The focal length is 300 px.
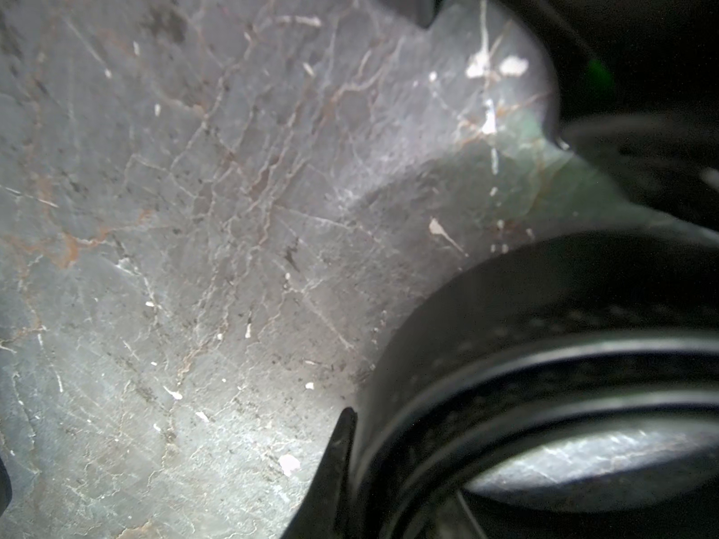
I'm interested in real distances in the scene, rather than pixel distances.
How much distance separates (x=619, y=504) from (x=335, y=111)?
0.412 ft

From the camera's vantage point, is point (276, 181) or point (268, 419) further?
point (268, 419)

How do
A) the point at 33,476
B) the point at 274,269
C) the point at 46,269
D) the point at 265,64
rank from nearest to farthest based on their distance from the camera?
the point at 265,64
the point at 274,269
the point at 46,269
the point at 33,476

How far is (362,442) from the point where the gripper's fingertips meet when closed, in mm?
32

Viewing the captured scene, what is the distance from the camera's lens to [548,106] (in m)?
0.049

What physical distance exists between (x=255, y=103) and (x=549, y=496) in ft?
0.419

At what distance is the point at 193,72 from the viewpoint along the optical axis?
6.5 centimetres

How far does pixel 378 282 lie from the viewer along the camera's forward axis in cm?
7.4

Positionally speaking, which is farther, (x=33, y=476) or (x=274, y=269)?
(x=33, y=476)

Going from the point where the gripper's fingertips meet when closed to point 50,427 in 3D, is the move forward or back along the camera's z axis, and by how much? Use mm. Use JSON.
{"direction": "forward", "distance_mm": 61}

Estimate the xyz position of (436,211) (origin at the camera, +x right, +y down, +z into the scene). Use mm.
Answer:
(17, -12, 63)

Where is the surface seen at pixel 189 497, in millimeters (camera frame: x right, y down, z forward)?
(-79, 100, 152)

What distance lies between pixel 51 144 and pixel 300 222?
0.069m

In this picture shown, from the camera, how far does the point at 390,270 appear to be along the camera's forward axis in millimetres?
72

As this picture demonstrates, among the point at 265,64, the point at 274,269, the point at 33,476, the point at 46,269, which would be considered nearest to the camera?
the point at 265,64

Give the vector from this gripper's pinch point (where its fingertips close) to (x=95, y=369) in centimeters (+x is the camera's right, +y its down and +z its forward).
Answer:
(-10.8, -1.2, 2.8)

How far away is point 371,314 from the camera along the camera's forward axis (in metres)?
0.079

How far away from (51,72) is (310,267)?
0.073m

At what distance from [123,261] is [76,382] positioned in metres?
0.072

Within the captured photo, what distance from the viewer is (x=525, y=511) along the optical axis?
0.092 metres

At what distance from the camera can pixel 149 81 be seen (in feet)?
0.226

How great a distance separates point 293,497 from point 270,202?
0.379 ft

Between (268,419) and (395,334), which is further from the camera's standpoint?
(268,419)

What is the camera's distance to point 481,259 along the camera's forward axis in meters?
0.065

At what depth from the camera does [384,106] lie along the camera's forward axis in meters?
0.057

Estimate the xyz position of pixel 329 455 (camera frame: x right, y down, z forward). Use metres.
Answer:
(-0.006, 0.039, 0.069)

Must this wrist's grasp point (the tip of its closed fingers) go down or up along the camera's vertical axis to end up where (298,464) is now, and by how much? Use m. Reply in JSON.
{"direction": "down", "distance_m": 0.020}
